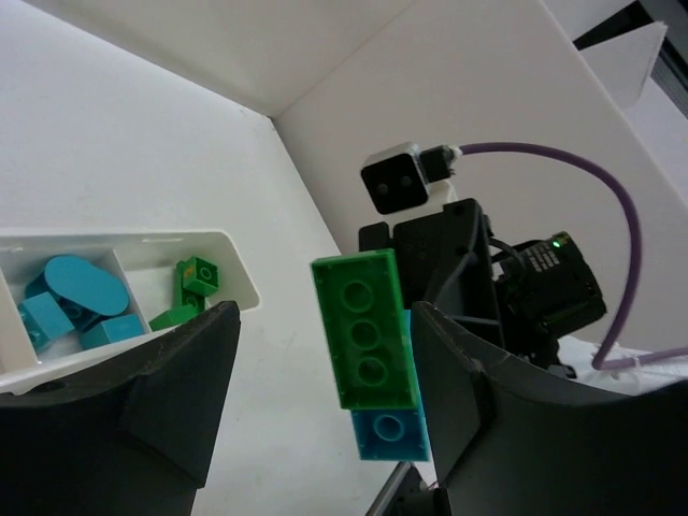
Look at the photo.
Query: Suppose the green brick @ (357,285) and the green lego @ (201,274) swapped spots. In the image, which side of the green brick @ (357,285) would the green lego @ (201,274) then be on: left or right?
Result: Right
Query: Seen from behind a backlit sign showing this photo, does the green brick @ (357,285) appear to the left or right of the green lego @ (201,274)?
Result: Left
